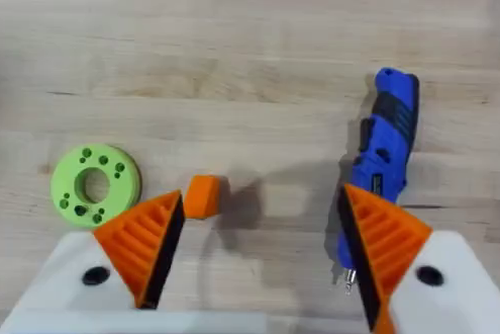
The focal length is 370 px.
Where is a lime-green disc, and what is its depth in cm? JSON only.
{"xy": [100, 157], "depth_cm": 38.4}
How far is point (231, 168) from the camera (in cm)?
40.0
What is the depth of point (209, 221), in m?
0.397
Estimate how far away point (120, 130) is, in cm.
40.6
